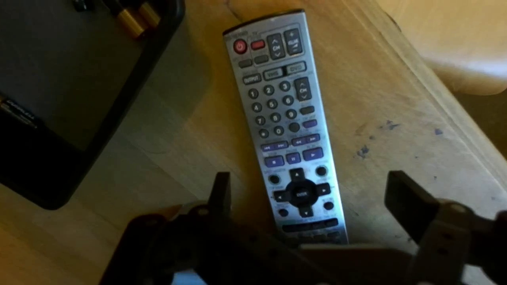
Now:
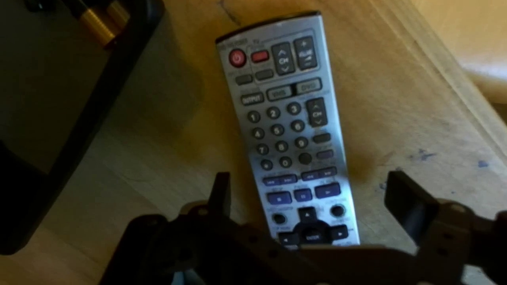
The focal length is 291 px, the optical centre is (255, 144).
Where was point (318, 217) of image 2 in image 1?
[306, 177]
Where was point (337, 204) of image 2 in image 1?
[321, 165]
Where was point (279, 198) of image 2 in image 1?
[274, 161]
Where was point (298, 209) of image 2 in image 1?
[290, 170]
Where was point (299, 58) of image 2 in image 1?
[288, 45]
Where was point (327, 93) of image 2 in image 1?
[310, 73]
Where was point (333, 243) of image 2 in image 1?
[319, 199]
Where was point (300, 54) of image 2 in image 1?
[289, 42]
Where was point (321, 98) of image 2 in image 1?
[306, 77]
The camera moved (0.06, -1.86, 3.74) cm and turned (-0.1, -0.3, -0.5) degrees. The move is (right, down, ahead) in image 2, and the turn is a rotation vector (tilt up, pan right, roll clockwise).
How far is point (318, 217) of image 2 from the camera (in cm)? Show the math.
Same point in image 1: (306, 177)
Lens distortion: small
Without the rotation = (306, 177) rotated by (0.1, 0.3, 0.5) degrees = (307, 177)
Disparity in y = 177 − 217 = -40 px
Pixels from centre = 177 − 144 = 33 px
Depth = (focal length × move down − pixels from centre × move ahead) ÷ disparity = (291 × (-1.86) − 33 × 3.74) ÷ (-40) = (-541.26 − 123.42) ÷ (-40) = -664.68 ÷ (-40) = 16.6 cm
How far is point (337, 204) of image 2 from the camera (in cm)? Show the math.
Same point in image 1: (321, 165)
Lens distortion: small
Without the rotation = (321, 165) rotated by (0.1, 0.3, 0.5) degrees = (322, 165)
Disparity in y = 165 − 204 = -39 px
Pixels from centre = 165 − 144 = 21 px
Depth = (focal length × move down − pixels from centre × move ahead) ÷ disparity = (291 × (-1.86) − 21 × 3.74) ÷ (-39) = (-541.26 − 78.54) ÷ (-39) = -619.8 ÷ (-39) = 15.9 cm
